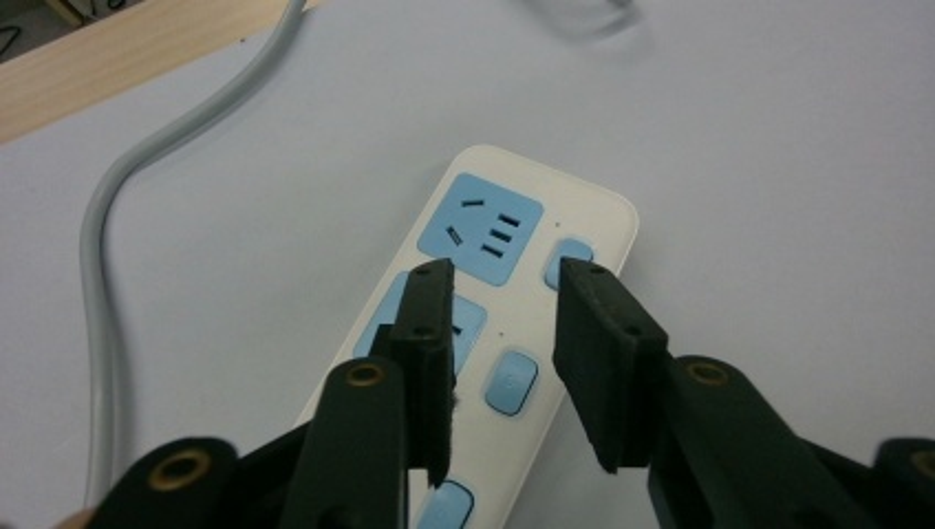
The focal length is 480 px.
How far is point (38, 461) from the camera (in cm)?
18.7
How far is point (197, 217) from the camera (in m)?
0.219
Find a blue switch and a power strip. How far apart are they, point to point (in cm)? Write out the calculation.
Blue switch: at (517, 369), depth ≈ 14.7 cm
Power strip: at (514, 214), depth ≈ 16.6 cm
Difference in the image plane ≈ 4.9 cm
Depth difference = 16.6 − 14.7 = 1.9 cm
Total distance = √(difference in the image plane² + depth difference²) = √(4.9² + 1.9²) = 5.3 cm
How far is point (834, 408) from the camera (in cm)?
16.0
